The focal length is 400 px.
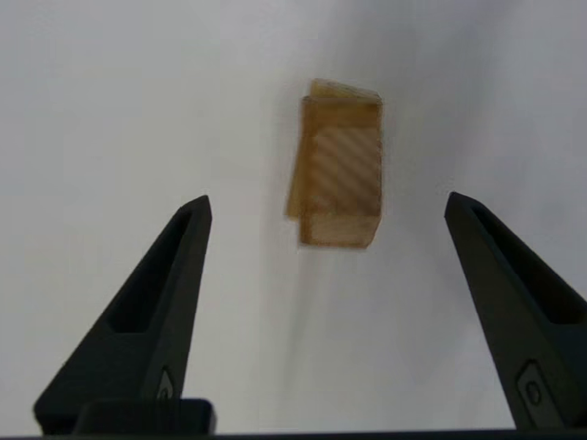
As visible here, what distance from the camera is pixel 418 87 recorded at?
0.173 metres

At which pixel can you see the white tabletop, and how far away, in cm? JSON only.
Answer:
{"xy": [60, 123], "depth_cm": 20.2}

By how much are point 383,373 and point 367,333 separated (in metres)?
0.033

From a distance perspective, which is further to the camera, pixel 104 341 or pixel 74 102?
pixel 74 102

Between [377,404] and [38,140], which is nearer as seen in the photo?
[38,140]

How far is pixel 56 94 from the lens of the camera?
0.642 ft

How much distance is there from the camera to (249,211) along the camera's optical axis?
208 mm

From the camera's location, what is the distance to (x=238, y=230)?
214 mm

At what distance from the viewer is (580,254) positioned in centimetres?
19.4

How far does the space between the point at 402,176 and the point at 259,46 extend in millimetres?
89

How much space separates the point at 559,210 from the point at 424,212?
6.4cm

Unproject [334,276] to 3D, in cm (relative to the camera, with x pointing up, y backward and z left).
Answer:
(-3.1, -21.8, -2.3)

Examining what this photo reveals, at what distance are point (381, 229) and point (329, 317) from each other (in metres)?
0.064

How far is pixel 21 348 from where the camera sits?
0.274 metres

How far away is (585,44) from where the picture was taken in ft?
0.517

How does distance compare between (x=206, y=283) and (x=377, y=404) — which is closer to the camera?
(x=206, y=283)

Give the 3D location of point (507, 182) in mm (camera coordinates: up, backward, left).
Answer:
(18, -184, -102)

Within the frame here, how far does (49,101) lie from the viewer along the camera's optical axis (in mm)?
198
